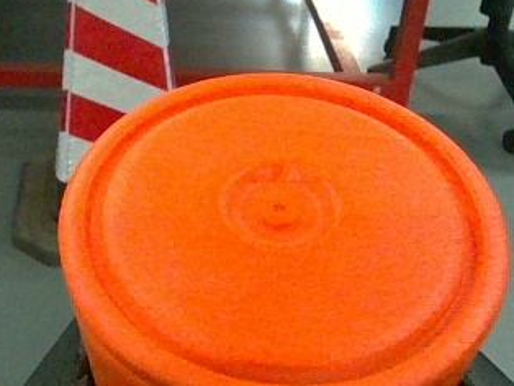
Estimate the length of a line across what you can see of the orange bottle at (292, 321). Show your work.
Actual size ≈ 4.0 cm
Edge pixels: (77, 321), (495, 321)
Size in pixels = 495 - 77 = 418 px
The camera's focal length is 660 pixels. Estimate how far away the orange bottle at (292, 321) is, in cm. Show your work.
Depth = focal length * actual size / size in pixels = 660 * 4.0 / 418 = 6.3 cm
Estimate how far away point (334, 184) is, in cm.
6.9
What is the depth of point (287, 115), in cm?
7.5
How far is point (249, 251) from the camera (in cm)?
6.5
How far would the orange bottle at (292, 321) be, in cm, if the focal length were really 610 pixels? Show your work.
Depth = focal length * actual size / size in pixels = 610 * 4.0 / 418 = 5.8 cm
